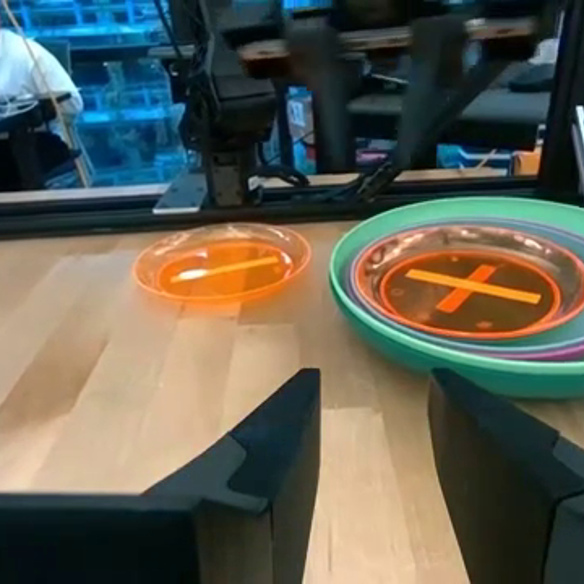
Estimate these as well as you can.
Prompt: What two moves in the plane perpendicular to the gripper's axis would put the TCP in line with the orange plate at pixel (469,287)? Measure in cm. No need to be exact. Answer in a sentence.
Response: The sideways and vertical offset from the gripper's axis to the orange plate at pixel (469,287) is 9 cm to the right and 6 cm down.

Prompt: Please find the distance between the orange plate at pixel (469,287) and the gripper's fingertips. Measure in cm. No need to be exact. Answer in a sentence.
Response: From the end effector fingertips to the orange plate at pixel (469,287) it is 27 cm.

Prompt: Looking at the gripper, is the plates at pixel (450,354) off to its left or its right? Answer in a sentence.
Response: To bring the tool in line with the plates at pixel (450,354), nudge it right.

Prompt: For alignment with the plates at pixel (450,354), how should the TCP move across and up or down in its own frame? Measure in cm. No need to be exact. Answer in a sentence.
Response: The sideways and vertical offset from the gripper's axis to the plates at pixel (450,354) is 6 cm to the right and 7 cm down.

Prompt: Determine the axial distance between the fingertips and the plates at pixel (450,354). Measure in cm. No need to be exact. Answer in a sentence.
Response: Measured along the approach axis, the fingertips are short of the plates at pixel (450,354) by 16 cm.

